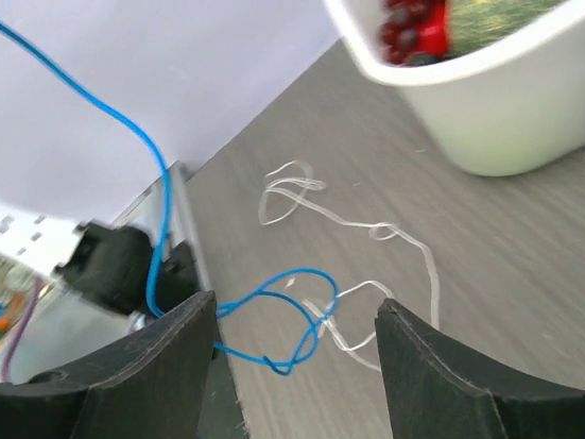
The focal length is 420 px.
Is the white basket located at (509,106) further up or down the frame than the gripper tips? up
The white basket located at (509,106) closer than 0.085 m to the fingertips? nope
